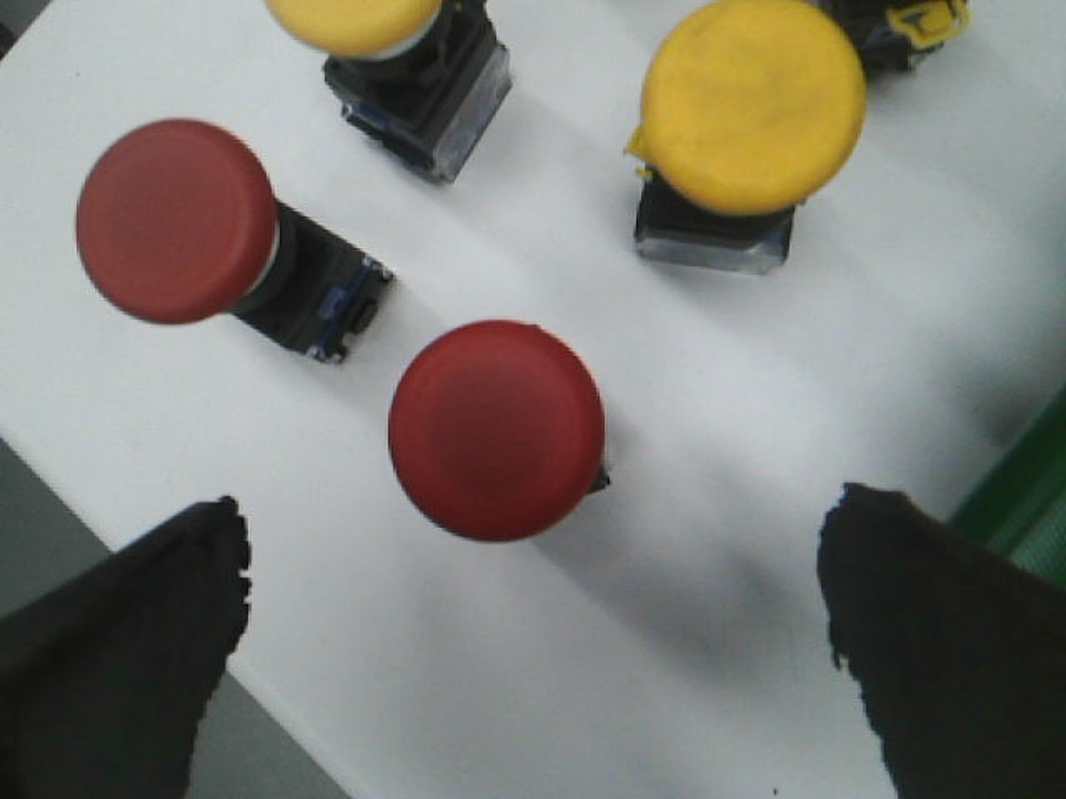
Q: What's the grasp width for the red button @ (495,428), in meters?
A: Something like 0.038 meters.
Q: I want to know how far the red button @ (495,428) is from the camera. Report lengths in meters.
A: Maybe 0.139 meters.
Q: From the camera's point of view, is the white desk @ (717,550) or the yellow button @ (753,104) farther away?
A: The more distant is the white desk.
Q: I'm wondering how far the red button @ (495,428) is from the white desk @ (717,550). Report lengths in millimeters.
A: My estimate is 90 millimeters.
